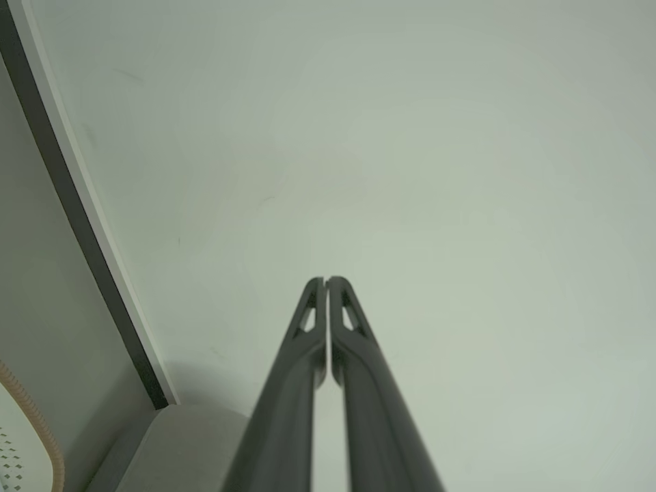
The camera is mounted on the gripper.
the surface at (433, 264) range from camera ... 24.5 inches.
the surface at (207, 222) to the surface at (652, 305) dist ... 34.0 inches.
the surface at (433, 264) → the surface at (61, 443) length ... 29.0 inches.
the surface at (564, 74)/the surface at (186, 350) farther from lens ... The surface at (186, 350).
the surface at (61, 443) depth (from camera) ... 21.0 inches.
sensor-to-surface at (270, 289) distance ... 25.8 inches.
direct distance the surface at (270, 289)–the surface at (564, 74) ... 23.1 inches.
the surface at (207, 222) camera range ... 23.5 inches.
